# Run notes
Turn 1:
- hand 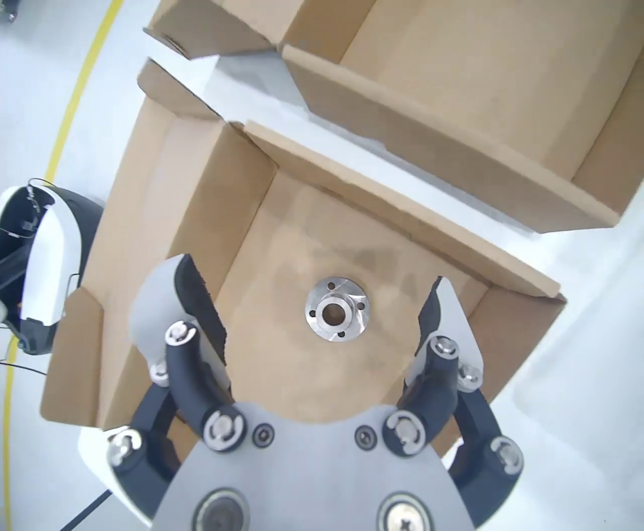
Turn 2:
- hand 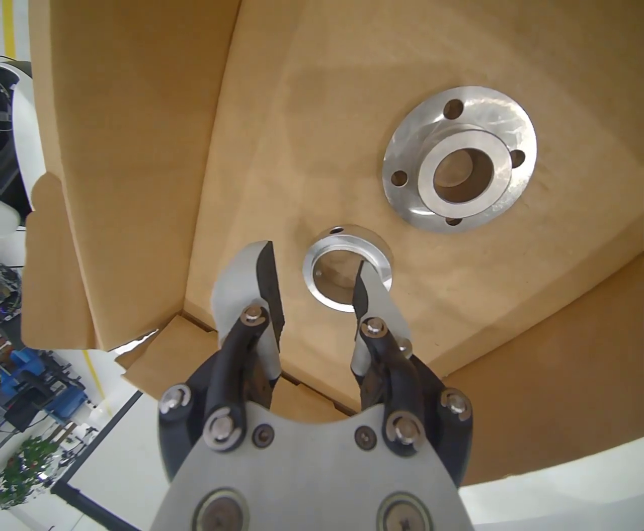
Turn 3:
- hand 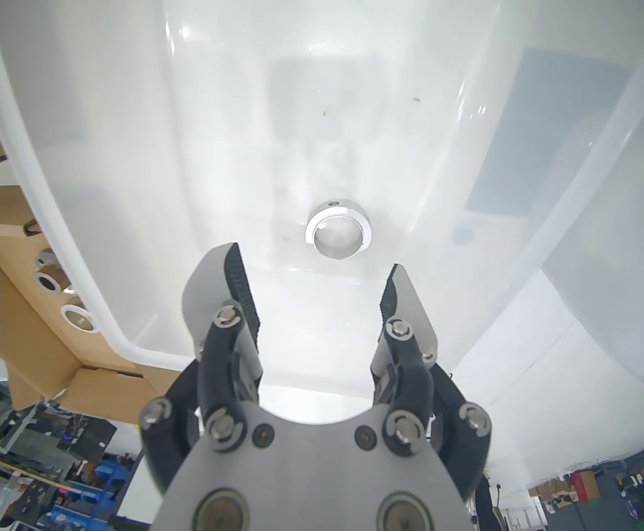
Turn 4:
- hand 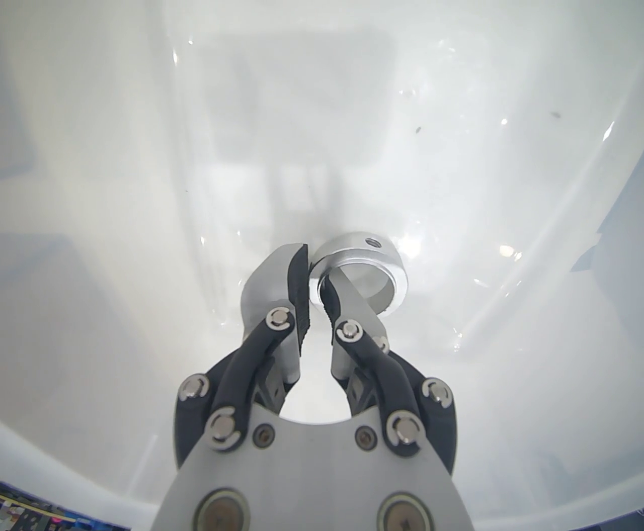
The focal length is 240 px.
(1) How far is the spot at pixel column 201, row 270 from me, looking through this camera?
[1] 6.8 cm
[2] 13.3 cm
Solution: [2]
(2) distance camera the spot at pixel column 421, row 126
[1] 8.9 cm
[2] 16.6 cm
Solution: [1]
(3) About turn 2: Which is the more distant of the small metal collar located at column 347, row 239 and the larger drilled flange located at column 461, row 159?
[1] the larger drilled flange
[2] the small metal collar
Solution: [2]
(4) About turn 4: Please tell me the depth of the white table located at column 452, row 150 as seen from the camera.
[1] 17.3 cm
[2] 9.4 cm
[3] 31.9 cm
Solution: [2]
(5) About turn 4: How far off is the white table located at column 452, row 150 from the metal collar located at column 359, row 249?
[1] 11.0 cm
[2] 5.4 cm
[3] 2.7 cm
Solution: [2]
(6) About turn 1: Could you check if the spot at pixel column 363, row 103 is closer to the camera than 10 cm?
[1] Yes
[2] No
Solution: [2]
